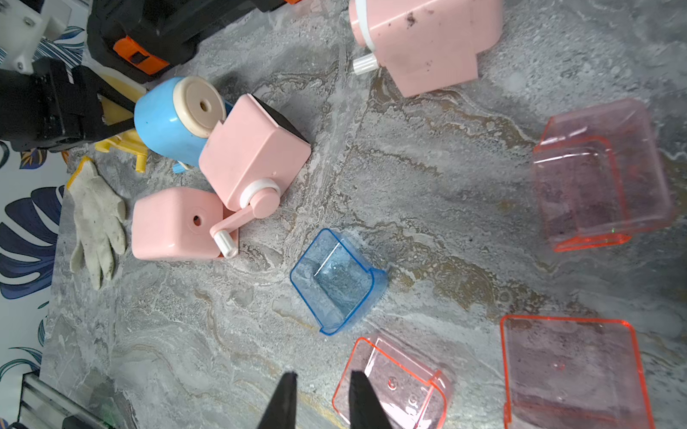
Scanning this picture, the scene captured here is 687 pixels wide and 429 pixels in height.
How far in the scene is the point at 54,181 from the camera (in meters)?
0.547

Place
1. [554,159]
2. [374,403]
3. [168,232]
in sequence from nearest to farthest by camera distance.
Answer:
1. [374,403]
2. [554,159]
3. [168,232]

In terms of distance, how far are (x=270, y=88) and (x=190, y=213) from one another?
148mm

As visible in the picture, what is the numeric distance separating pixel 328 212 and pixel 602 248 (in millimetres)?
173

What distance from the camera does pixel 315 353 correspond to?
0.751ft

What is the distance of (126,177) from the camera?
40.9 cm

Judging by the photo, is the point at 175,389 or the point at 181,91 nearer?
the point at 181,91

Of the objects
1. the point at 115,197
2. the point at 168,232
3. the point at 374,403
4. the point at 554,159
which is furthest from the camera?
the point at 115,197

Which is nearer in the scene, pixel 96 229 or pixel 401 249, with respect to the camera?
pixel 401 249

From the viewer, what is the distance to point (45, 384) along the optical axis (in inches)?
17.47

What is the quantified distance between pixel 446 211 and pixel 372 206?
0.177 ft

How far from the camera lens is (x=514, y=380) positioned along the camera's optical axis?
0.556ft

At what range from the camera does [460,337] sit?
0.608 feet

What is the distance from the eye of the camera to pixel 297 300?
0.244 metres

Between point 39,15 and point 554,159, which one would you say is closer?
point 554,159

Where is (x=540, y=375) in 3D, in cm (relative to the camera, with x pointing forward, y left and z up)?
(16.5, -10.9, -8.4)

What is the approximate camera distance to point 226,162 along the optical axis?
0.757 feet

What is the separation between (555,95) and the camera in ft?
0.600

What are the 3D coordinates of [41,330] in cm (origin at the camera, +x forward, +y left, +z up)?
(50.4, 57.5, -20.6)

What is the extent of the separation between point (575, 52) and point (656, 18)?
0.113ft

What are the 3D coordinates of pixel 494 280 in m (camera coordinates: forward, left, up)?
(0.182, -0.092, -0.038)

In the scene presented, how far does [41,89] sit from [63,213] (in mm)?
342

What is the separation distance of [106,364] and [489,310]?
18.54 inches
